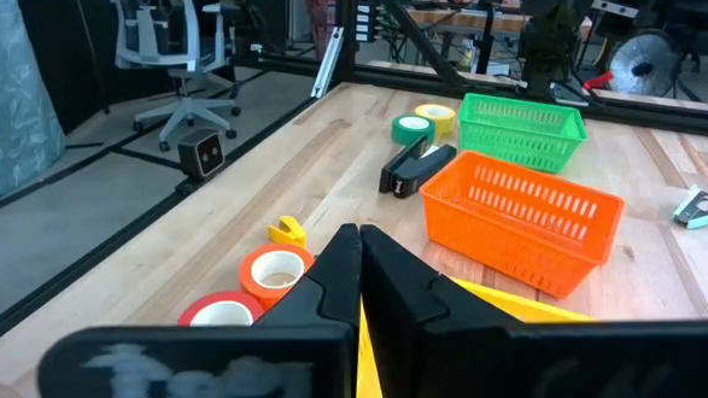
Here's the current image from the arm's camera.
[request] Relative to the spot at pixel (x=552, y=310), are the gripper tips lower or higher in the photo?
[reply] higher
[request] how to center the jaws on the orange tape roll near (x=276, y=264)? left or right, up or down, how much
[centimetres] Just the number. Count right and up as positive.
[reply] (-5.7, -13.2)
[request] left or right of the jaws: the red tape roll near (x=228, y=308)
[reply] left
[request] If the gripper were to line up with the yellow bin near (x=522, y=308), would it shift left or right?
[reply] right
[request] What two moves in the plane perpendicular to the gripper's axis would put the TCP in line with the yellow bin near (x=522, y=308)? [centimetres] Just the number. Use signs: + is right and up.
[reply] (11.0, -10.7)
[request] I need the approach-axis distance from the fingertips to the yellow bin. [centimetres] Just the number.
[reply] 10.6
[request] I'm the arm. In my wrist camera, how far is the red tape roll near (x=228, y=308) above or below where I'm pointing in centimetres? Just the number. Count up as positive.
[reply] -13.1
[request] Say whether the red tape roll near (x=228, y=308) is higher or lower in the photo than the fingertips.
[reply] lower
